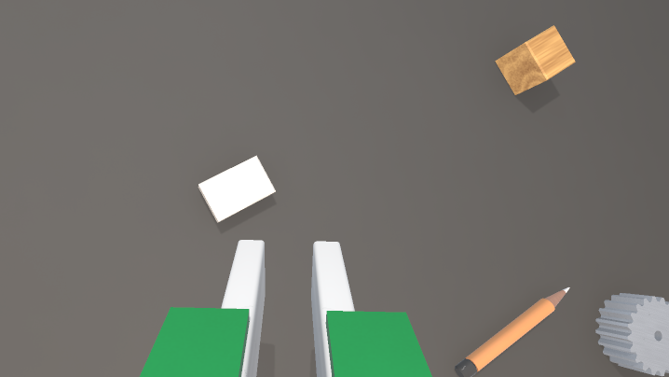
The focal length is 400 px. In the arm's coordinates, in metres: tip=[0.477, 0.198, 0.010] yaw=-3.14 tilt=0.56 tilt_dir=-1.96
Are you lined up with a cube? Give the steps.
Cube: pixel (535, 61)
Spot straight below the gripper: (255, 263)
Offset right in the image ≈ 0.162 m
Offset up in the image ≈ 0.123 m
Image right, in the arm's axes = (cos(yaw), sin(yaw)) = (cos(-3.14), sin(-3.14)) = (-1.000, -0.002)
Image up, in the arm's axes = (-sin(yaw), cos(yaw)) = (0.002, -1.000)
Move = offset right × image right + offset up × image up = 0.162 × (-1.000, -0.002) + 0.123 × (0.002, -1.000) = (-0.162, -0.123) m
New position = tip + move = (0.477, 0.198) + (-0.162, -0.123) = (0.315, 0.075) m
Distance to move = √((-0.162)² + (-0.123)²) = 0.203 m
Lined up (within 0.02 m)? 0.203 ≥ 0.02, so no
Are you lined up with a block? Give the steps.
Block: pixel (236, 188)
Spot straight below the gripper: (255, 263)
Offset right in the image ≈ -0.013 m
Offset up in the image ≈ 0.038 m
Image right, in the arm's axes = (cos(yaw), sin(yaw)) = (cos(-3.14), sin(-3.14)) = (-1.000, -0.002)
Image up, in the arm's axes = (-sin(yaw), cos(yaw)) = (0.002, -1.000)
Move = offset right × image right + offset up × image up = -0.013 × (-1.000, -0.002) + 0.038 × (0.002, -1.000) = (0.013, -0.038) m
New position = tip + move = (0.477, 0.198) + (0.013, -0.038) = (0.490, 0.160) m
Distance to move = √(0.013² + (-0.038)²) = 0.040 m
Lined up (within 0.02 m)? 0.040 ≥ 0.02, so no
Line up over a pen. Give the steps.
Pen: pixel (508, 336)
Spot straight below the gripper: (255, 263)
Offset right in the image ≈ 0.149 m
Offset up in the image ≈ -0.040 m
Image right, in the arm's axes = (cos(yaw), sin(yaw)) = (cos(-3.14), sin(-3.14)) = (-1.000, -0.002)
Image up, in the arm's axes = (-sin(yaw), cos(yaw)) = (0.002, -1.000)
Move = offset right × image right + offset up × image up = 0.149 × (-1.000, -0.002) + (-0.040) × (0.002, -1.000) = (-0.149, 0.040) m
New position = tip + move = (0.477, 0.198) + (-0.149, 0.040) = (0.328, 0.238) m
Distance to move = √((-0.149)² + 0.040²) = 0.154 m
Lined up to begin with (within 0.02 m)? 0.154 ≥ 0.02, so no
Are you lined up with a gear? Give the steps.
Gear: pixel (640, 333)
Spot straight below the gripper: (255, 263)
Offset right in the image ≈ 0.232 m
Offset up in the image ≈ -0.038 m
Image right, in the arm's axes = (cos(yaw), sin(yaw)) = (cos(-3.14), sin(-3.14)) = (-1.000, -0.002)
Image up, in the arm's axes = (-sin(yaw), cos(yaw)) = (0.002, -1.000)
Move = offset right × image right + offset up × image up = 0.232 × (-1.000, -0.002) + (-0.038) × (0.002, -1.000) = (-0.232, 0.038) m
New position = tip + move = (0.477, 0.198) + (-0.232, 0.038) = (0.245, 0.236) m
Distance to move = √((-0.232)² + 0.038²) = 0.235 m
Lined up (within 0.02 m)? 0.235 ≥ 0.02, so no
